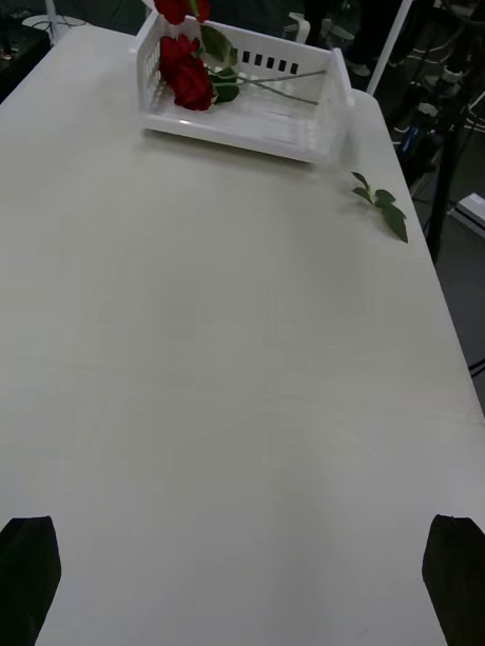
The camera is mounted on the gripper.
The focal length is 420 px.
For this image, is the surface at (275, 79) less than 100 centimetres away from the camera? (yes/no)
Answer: Yes.
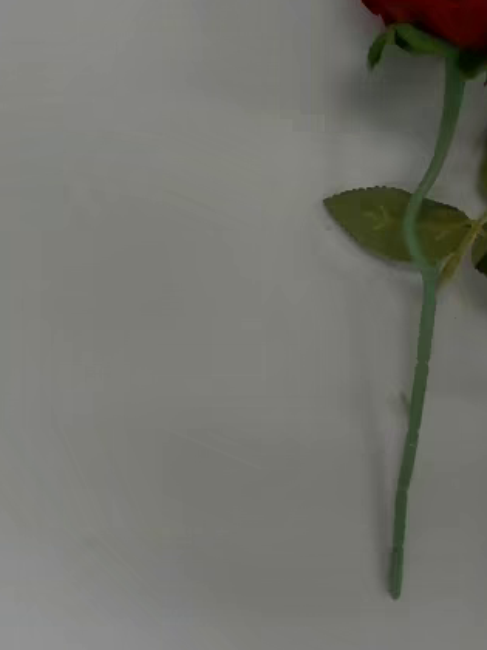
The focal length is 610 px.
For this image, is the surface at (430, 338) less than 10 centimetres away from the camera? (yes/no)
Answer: No.
